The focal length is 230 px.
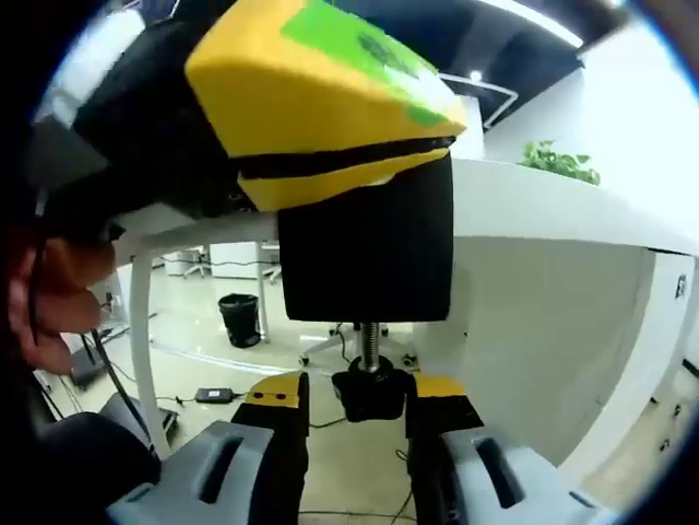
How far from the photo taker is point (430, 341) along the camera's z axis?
914mm

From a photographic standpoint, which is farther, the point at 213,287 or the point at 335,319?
the point at 213,287

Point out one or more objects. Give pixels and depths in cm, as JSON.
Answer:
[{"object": "black C-shaped clamp fixture", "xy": [366, 252], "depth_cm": 5.8}, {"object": "black screw knob", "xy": [371, 392], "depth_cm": 8.9}]

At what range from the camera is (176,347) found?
3.589 ft

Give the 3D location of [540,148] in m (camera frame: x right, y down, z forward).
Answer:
(0.708, -0.453, 0.620)

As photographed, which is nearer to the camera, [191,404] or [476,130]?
[191,404]

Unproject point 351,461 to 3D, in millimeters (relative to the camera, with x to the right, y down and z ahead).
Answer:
(-31, 631, 534)

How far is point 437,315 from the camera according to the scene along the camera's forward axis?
0.200ft

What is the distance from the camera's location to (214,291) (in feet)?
7.385

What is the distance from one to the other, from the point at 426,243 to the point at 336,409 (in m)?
0.943

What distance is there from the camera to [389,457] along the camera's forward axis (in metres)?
0.543

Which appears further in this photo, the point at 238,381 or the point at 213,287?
the point at 213,287

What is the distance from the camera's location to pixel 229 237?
0.064 metres

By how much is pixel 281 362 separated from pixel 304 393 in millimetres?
1219

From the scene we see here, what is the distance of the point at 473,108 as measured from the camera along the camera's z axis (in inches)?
97.75

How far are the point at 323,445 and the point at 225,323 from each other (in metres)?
0.967

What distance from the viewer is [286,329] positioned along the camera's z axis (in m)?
1.523

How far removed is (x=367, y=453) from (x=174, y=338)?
1.508 m
